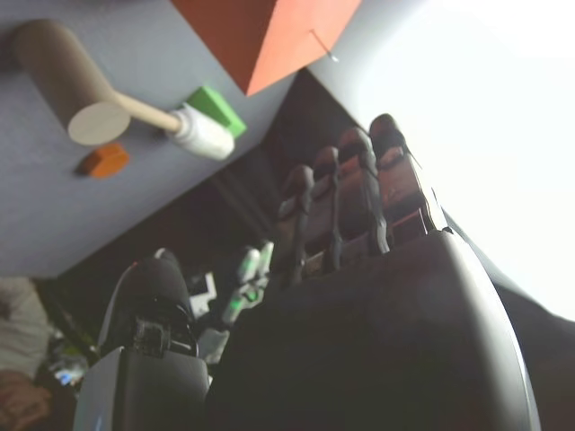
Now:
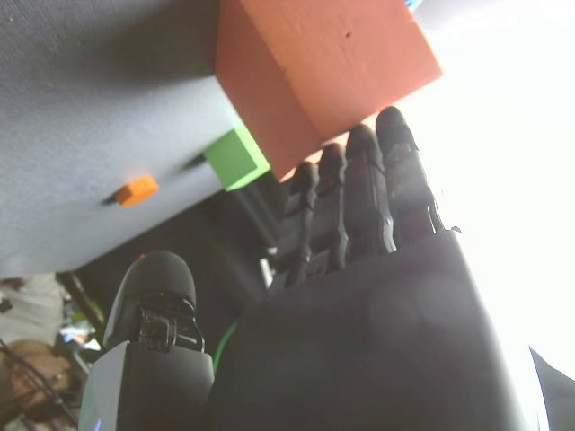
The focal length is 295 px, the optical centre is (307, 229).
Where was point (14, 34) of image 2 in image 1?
out of view
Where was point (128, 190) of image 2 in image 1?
[96, 155]
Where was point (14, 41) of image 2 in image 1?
out of view
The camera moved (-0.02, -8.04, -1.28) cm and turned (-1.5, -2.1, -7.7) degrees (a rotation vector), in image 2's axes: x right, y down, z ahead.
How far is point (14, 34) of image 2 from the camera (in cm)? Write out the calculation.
Same point in image 1: out of view, so can't triangulate
Depth by eye ~ 12.2 cm
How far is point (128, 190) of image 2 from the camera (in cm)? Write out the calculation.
Same point in image 1: (96, 155)
Lens distortion: small
Without the rotation = (96, 155) rotated by (1.5, 2.1, 7.7) degrees = (122, 122)
Parallax in y = 122 - 190 = -68 px
Pixels from centre = 122 - 229 = -107 px
Depth = (focal length * move down - pixels from centre * move ahead) / parallax = (295 * (-8.04) - (-107) * (-1.28)) / (-68) = (-2371.8 - 136.96) / (-68) = -2508.76 / (-68) = 36.9 cm
